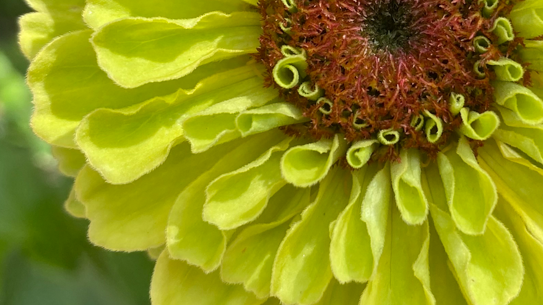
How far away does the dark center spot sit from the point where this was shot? 12.9 centimeters
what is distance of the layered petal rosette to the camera 12.8 centimeters
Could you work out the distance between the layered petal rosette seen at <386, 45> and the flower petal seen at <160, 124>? 2.8 centimeters
